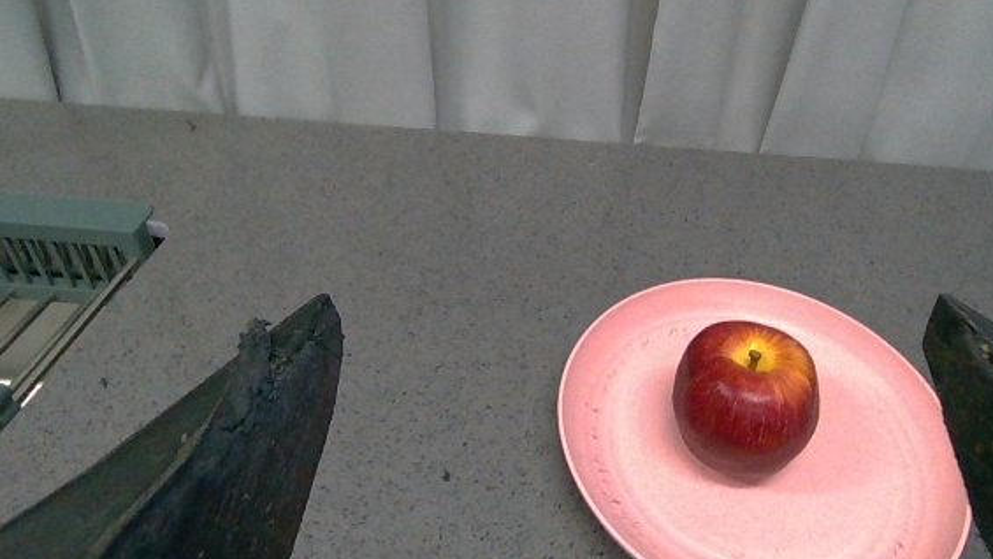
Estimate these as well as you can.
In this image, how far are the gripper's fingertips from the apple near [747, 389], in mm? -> 280 mm
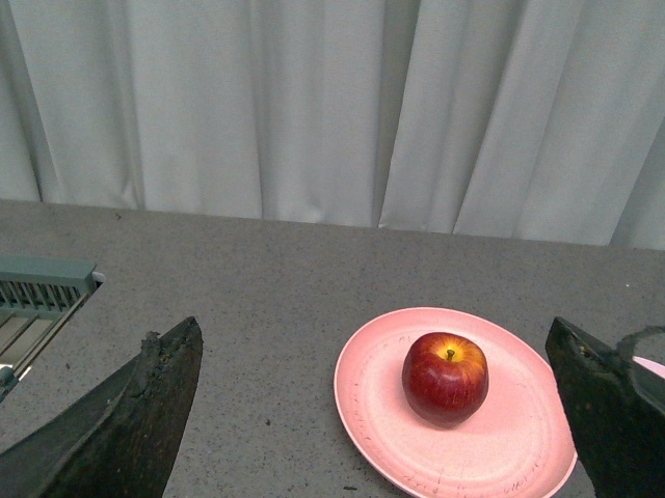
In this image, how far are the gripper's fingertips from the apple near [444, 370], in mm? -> 281 mm
